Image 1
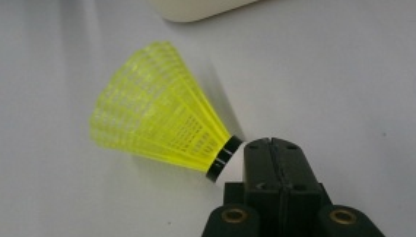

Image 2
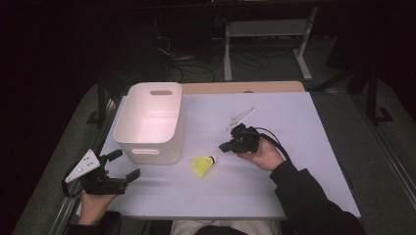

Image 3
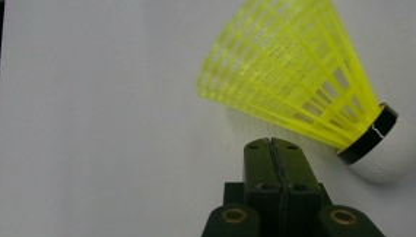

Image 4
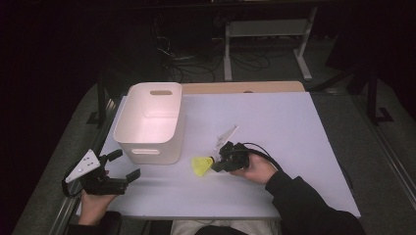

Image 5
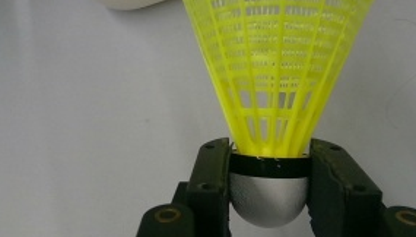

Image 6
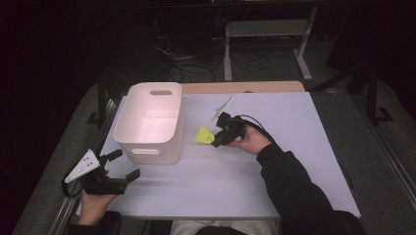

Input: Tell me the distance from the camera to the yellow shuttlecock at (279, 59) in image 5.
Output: about 8 centimetres
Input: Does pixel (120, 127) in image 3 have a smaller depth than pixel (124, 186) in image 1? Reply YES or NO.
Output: YES
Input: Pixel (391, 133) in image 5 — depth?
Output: about 15 centimetres
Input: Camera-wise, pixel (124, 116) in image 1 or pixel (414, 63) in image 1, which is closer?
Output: pixel (124, 116) in image 1
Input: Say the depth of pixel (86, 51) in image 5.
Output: about 20 centimetres
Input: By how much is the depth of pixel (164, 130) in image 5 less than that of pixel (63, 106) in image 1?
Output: 5 centimetres
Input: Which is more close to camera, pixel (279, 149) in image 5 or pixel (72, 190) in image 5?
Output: pixel (279, 149) in image 5
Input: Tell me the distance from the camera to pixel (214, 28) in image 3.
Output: about 17 centimetres
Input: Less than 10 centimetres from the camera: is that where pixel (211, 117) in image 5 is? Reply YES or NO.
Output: NO
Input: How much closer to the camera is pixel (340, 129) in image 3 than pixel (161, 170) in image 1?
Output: 7 centimetres
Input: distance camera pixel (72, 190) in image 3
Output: about 15 centimetres
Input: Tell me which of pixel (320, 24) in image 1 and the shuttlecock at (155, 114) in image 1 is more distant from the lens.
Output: pixel (320, 24) in image 1
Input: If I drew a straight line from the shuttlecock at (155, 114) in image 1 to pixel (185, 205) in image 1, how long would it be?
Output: about 5 centimetres
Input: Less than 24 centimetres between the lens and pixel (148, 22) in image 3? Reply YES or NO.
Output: YES
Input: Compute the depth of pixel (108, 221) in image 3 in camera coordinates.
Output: about 14 centimetres
